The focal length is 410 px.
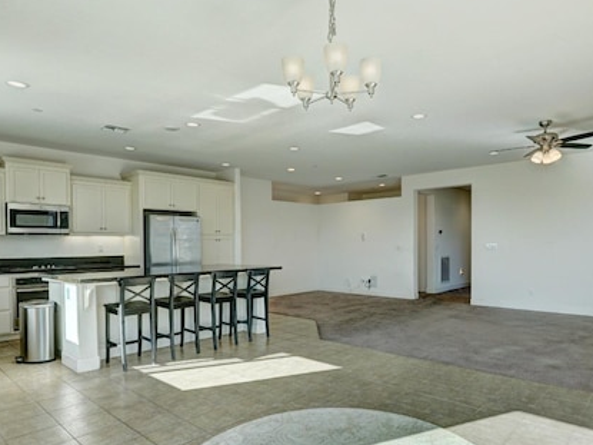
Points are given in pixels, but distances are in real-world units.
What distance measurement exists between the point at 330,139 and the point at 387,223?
420 cm

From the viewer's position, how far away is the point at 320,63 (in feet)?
11.4

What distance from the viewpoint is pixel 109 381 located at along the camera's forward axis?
13.2 ft

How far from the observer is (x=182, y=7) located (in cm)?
274

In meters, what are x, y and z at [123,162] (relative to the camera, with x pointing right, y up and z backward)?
(-2.93, 1.01, -7.44)

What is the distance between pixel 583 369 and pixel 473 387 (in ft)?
4.55

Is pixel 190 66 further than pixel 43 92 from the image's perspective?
No

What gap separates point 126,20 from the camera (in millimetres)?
2934

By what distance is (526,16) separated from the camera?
2705 millimetres

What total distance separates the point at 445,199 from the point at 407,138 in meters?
4.77

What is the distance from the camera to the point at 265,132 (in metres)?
5.62

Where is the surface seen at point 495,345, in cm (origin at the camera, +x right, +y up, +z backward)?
(251, -155, -491)

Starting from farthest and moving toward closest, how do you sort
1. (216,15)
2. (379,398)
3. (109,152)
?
(109,152), (379,398), (216,15)

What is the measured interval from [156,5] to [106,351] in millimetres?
3599

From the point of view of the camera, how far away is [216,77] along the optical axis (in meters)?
3.84

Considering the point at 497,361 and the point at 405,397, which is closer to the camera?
the point at 405,397

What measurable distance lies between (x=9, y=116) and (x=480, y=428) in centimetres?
576

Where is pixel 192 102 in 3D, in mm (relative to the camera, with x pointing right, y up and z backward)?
(-1068, 1242, -4514)

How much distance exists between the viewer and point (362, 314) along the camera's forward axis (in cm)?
740

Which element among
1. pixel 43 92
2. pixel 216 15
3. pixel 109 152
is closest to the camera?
pixel 216 15

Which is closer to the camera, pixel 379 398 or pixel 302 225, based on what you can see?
pixel 379 398

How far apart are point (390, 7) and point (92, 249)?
6.07m

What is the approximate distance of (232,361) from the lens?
4.59m
